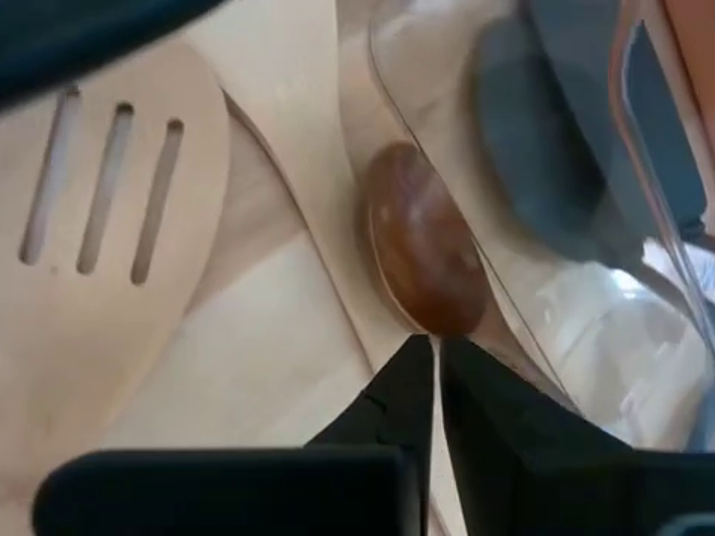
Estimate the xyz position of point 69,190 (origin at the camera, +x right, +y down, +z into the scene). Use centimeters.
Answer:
(-7.1, -1.9, 12.6)

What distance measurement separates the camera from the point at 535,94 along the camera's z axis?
19.0cm

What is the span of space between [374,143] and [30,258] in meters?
0.104

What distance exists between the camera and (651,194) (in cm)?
19.5

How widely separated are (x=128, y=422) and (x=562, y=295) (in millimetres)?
177

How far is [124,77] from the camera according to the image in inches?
5.05

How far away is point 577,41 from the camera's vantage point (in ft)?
0.629

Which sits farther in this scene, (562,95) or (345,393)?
(562,95)

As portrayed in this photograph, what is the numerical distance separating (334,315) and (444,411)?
0.236 feet

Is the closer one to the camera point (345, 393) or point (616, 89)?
point (345, 393)

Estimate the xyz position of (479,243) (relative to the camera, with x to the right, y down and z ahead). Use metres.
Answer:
(0.048, -0.010, 0.191)

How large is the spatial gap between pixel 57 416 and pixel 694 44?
1.029 feet

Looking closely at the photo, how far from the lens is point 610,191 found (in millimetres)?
196

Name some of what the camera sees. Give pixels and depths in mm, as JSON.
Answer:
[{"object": "brown spoon", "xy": [422, 255], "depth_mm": 146}]

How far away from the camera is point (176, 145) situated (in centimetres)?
13.6

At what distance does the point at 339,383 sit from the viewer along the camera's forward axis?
0.536 ft

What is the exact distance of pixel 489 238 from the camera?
19.3cm
